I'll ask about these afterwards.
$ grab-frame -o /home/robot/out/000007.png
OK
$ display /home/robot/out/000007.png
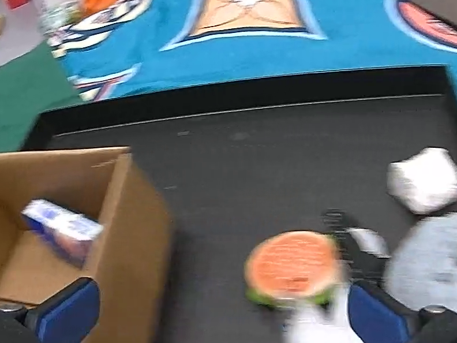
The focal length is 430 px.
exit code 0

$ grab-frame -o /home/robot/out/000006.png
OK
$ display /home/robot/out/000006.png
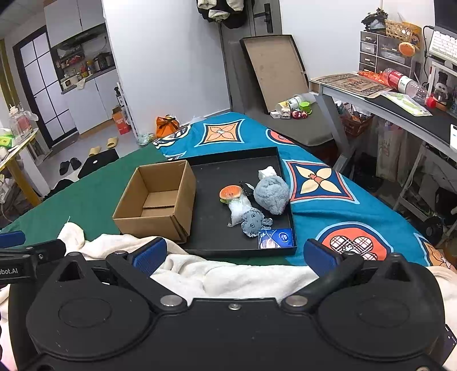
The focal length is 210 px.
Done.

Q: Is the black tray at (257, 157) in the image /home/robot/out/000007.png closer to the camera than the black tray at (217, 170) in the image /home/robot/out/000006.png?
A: Yes
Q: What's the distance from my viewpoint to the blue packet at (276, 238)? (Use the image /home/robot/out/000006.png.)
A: 42.5 cm
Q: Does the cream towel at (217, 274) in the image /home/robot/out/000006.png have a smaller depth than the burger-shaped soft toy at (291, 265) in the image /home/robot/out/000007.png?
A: No
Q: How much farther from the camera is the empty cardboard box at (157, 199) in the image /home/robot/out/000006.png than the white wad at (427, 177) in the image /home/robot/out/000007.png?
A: 29.5 cm
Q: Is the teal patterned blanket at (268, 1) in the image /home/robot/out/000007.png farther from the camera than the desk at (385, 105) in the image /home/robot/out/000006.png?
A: Yes
